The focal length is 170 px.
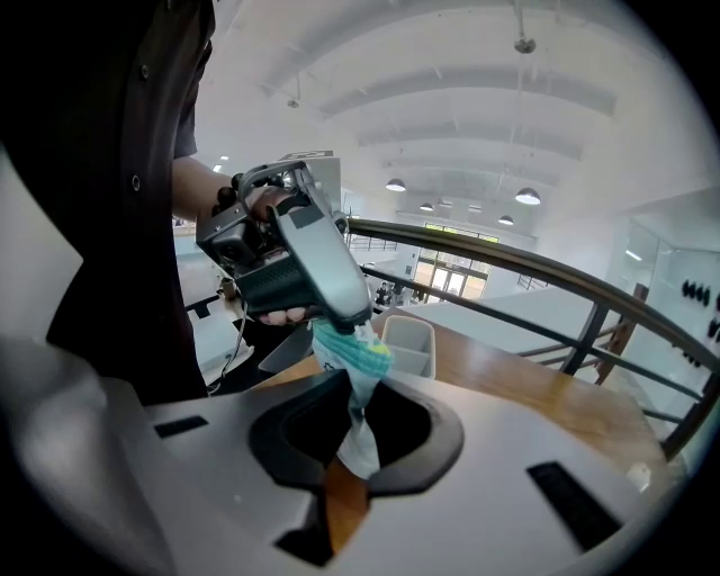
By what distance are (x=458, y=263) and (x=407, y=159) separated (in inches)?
178.01

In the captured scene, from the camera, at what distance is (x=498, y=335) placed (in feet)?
5.217

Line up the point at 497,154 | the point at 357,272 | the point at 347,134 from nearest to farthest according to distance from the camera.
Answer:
1. the point at 357,272
2. the point at 497,154
3. the point at 347,134

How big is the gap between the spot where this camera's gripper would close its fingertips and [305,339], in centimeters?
43.5

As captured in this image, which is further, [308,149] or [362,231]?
[308,149]

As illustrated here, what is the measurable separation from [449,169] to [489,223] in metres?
2.418

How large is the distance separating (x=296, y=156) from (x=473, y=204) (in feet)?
22.089

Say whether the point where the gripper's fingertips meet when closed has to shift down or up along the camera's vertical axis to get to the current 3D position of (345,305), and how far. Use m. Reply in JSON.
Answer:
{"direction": "up", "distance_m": 0.043}

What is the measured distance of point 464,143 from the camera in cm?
290.4

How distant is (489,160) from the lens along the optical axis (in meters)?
3.024

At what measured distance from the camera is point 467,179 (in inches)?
163.90

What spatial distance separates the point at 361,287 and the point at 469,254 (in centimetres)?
58.2

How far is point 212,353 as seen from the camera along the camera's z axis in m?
0.487

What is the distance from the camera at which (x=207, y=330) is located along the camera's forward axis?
1.835 ft

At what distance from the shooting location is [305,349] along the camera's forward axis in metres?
0.453

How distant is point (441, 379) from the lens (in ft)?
0.970

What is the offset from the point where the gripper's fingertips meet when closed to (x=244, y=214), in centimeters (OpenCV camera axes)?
(-8.7, -11.0, 0.9)

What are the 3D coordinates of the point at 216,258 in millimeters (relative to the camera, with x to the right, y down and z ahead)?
(-127, -24, 121)

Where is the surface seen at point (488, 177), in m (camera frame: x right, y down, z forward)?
(3.585, -3.042, 3.614)

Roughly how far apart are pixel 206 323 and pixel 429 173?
6271 mm

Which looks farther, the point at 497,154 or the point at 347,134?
the point at 347,134

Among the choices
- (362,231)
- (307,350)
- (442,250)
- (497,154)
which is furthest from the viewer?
(497,154)

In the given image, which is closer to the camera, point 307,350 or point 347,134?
point 307,350

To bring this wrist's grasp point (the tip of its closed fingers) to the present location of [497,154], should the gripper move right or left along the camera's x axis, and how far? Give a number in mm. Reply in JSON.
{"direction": "right", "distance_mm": 3211}

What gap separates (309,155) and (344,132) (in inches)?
210.51

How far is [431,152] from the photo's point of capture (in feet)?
12.057

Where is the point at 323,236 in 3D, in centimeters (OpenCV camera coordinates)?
(-2.2, -2.8, 9.5)
